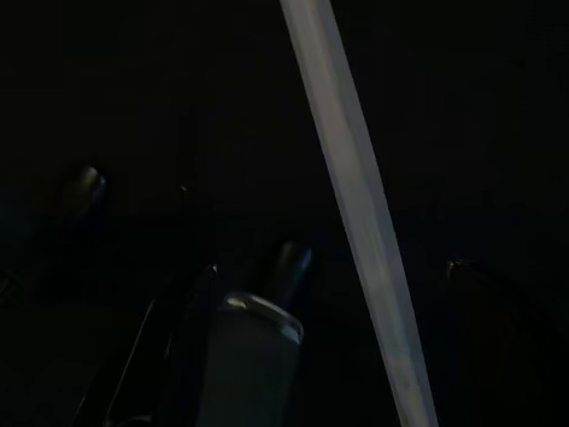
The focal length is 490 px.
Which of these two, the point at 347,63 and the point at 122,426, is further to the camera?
the point at 347,63

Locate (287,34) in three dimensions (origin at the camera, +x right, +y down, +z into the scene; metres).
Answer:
(0.004, -0.233, 0.627)

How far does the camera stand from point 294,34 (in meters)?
0.627

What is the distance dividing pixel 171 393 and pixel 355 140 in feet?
1.921

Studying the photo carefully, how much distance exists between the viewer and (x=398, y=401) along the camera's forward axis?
641 mm

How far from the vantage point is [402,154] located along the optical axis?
628 mm

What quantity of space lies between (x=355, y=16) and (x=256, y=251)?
13.06 inches

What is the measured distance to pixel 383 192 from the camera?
0.629 meters

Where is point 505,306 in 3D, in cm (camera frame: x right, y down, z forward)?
(3.8, 1.6, 8.3)

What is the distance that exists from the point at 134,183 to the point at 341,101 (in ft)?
0.964

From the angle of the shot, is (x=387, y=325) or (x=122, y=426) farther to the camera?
(x=387, y=325)

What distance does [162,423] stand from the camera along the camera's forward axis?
61 millimetres

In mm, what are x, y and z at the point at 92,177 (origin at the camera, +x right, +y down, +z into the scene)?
(-253, -47, 645)

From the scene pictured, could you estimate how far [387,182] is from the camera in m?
0.629

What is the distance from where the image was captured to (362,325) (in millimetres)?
632

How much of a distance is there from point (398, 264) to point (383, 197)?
90mm

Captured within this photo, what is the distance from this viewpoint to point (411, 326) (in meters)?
0.633

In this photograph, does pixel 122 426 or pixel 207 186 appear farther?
pixel 207 186

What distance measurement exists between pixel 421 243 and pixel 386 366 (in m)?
0.168

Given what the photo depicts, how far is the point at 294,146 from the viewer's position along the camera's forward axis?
2.077 feet

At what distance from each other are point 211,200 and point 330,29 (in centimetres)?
27.2
